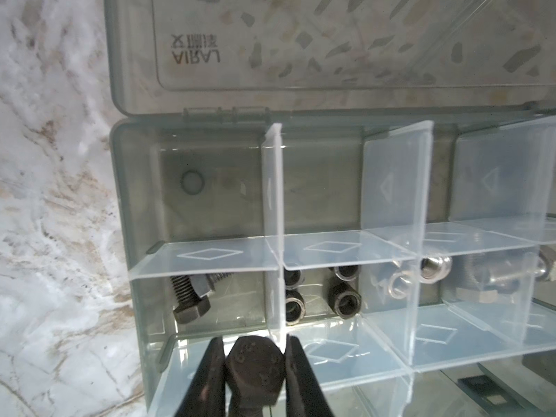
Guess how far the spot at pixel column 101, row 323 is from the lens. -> 6.1 inches
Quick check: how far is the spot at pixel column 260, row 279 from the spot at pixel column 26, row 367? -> 6.9 inches
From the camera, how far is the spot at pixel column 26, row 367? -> 5.8 inches
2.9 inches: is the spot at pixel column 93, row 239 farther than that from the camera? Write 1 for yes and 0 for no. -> 1
